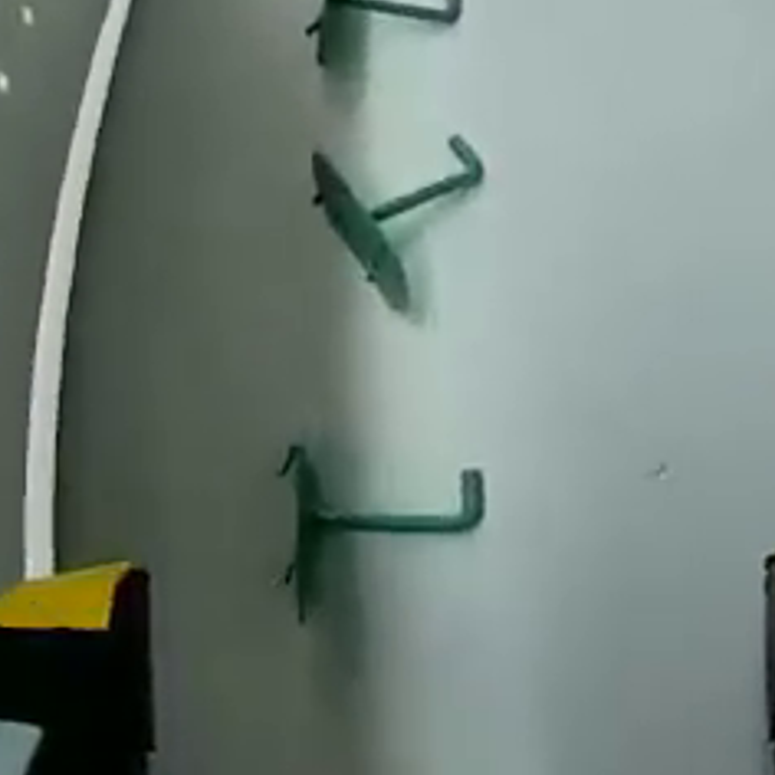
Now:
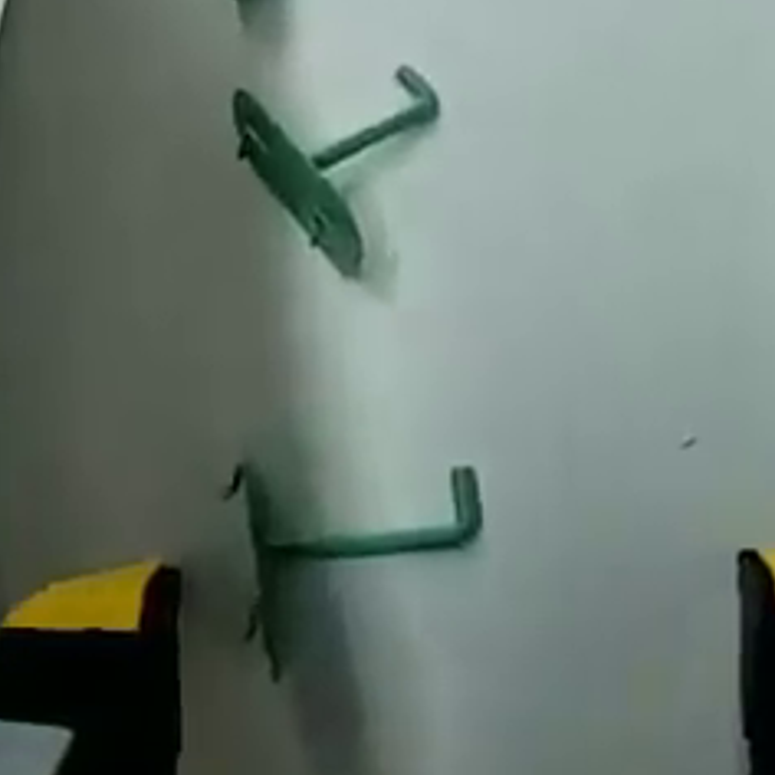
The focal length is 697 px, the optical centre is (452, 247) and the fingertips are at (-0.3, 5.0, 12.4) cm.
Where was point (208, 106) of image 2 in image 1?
[292, 160]
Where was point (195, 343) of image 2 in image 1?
[266, 349]
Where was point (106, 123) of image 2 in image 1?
[202, 167]
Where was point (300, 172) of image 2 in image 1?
[360, 222]
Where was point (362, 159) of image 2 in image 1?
[414, 214]
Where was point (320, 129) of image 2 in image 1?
[380, 187]
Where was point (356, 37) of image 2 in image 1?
[418, 108]
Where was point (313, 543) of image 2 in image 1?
[345, 517]
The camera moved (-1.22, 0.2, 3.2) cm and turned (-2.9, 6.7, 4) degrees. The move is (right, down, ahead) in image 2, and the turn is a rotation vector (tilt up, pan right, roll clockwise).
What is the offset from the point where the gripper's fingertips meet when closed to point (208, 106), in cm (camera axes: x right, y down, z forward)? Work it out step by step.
Match in image 1: (292, 160)
Lens distortion: too large to triangulate
Depth by eye ≈ 15.7 cm
Right of the camera ≈ -5.8 cm
Down from the camera ≈ -3.4 cm
From the fingertips = (right, down, depth) - fingertips = (-5.8, -3.4, 15.7) - (-0.3, 5.0, 12.4) = (-5.5, -8.4, 3.3) cm
Would closing now pinch that exact spot? no
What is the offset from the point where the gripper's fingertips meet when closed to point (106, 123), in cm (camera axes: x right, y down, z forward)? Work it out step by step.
Match in image 1: (202, 167)
Lens distortion: too large to triangulate
Depth by eye ≈ 15.6 cm
Right of the camera ≈ -8.6 cm
Down from the camera ≈ -3.1 cm
From the fingertips = (right, down, depth) - fingertips = (-8.6, -3.1, 15.6) - (-0.3, 5.0, 12.4) = (-8.3, -8.1, 3.2) cm
Would closing now pinch that exact spot? no
